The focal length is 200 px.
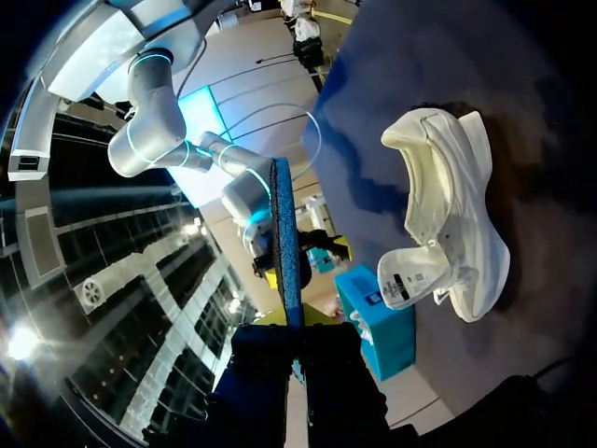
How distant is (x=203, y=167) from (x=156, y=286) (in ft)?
14.119

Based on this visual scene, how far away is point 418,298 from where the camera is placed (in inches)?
6.07

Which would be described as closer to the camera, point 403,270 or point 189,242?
point 403,270

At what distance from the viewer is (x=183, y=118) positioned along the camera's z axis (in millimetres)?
320

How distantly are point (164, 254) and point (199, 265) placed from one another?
1.432m

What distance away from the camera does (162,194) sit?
15.227 ft

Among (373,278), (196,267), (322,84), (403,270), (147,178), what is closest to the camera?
(403,270)

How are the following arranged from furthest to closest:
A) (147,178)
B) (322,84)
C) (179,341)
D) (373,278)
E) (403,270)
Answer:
(147,178)
(179,341)
(322,84)
(373,278)
(403,270)

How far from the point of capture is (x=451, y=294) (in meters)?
0.207

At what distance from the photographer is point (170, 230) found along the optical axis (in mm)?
4671

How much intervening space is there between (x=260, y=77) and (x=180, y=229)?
16.005 feet

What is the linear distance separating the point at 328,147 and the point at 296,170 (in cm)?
158.5

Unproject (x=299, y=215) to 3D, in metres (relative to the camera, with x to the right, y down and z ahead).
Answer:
(0.030, -0.145, 2.131)

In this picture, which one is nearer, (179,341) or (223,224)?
(223,224)

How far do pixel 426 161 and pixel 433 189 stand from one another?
0.115 feet

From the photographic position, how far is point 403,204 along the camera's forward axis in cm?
36.7

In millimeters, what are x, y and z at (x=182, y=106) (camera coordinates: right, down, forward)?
(-895, -949, 1129)

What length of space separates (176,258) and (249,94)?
14.789 ft

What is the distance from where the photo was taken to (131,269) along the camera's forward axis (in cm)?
296.8

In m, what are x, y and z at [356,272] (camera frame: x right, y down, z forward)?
(0.240, 0.174, 0.755)

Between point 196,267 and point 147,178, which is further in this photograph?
point 196,267

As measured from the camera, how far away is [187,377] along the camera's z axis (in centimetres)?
295.8

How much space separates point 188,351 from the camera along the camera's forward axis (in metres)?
3.495
